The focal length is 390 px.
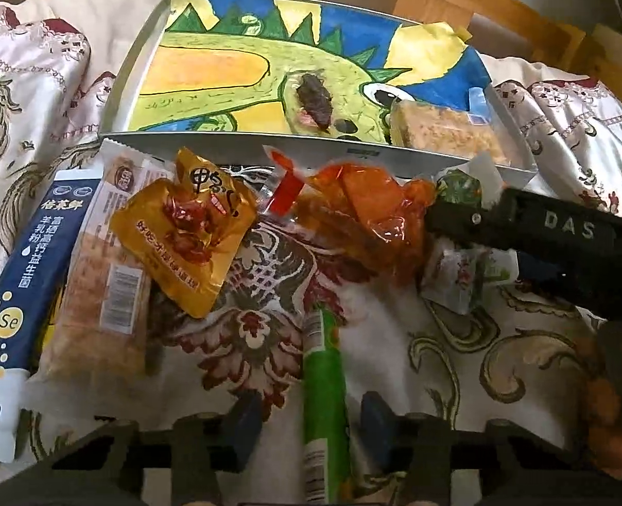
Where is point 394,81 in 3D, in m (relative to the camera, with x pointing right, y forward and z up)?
(0.087, 0.372, 0.184)

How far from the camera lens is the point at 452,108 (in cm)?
36.7

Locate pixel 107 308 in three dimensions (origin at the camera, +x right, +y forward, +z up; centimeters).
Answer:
(-7.9, 13.2, -1.9)

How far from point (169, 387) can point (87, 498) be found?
3.95 inches

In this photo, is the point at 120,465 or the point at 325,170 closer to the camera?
the point at 120,465

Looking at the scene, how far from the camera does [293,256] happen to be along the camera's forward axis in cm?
21.6

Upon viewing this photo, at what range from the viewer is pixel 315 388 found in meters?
0.151

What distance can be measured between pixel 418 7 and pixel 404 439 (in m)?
0.529

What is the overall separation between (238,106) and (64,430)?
0.882 ft

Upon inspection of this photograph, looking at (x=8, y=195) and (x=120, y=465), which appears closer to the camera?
(x=120, y=465)

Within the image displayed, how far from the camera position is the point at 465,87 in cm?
38.2

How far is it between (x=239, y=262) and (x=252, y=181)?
75 millimetres

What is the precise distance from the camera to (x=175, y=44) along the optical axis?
1.108ft

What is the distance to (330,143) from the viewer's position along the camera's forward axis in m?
0.255

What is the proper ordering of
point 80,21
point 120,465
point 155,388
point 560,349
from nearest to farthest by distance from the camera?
point 120,465 < point 155,388 < point 560,349 < point 80,21

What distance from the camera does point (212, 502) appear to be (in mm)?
55

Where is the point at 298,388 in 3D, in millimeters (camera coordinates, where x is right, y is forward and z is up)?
(-6, 168, -62)

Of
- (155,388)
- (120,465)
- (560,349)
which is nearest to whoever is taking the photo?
(120,465)

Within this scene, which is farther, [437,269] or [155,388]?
[437,269]

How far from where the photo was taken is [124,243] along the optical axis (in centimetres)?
14.7

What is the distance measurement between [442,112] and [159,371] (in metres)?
0.315

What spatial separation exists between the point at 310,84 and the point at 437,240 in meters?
0.202

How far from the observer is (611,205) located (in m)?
0.310
